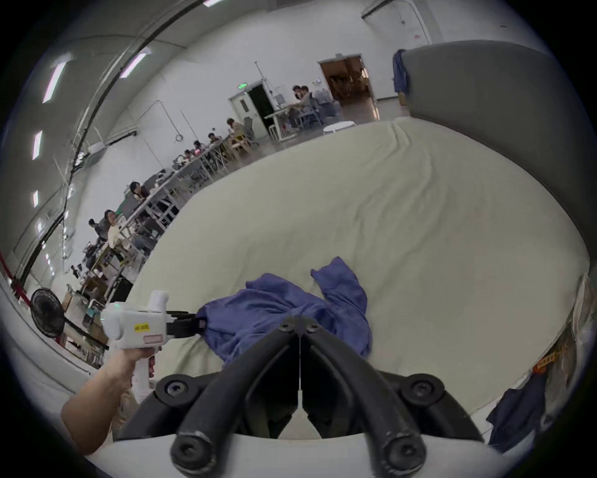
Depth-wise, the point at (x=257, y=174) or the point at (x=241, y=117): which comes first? The point at (x=257, y=174)
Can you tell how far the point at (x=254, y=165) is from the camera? 1.21 meters
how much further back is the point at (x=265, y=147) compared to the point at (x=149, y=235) 2.36 meters
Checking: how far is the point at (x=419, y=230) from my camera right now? 0.33 meters
